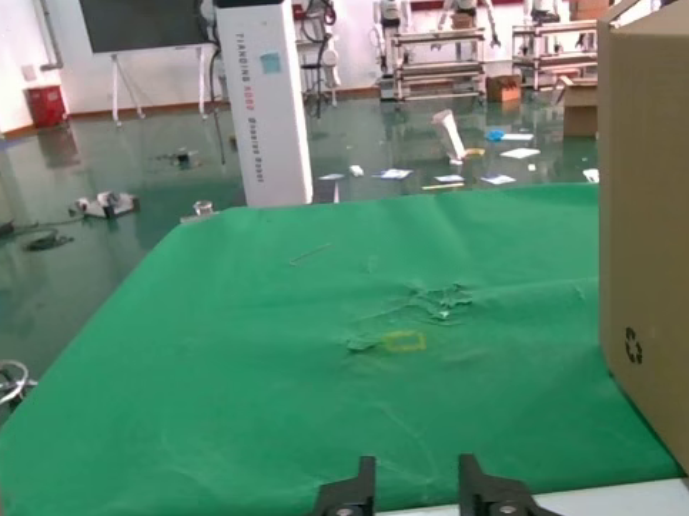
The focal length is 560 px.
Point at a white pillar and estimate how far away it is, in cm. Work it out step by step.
Pixel: (263, 83)
Edges: (228, 93), (300, 83)
Apparent span = √((300 - 228)² + (93 - 83)²) = 73 px
True span ≈ 34.5 cm
Distance from the camera = focal length × true span / apparent span = 560 × 34.5 / 73 = 264.7 cm
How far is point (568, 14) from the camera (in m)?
5.275
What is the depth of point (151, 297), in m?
0.623
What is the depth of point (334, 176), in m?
3.683
